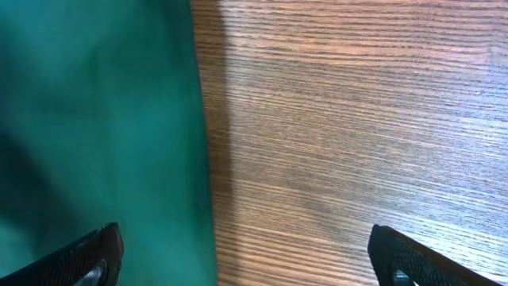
* **the green cloth at 105,164 fingertip range:** 132 millimeters
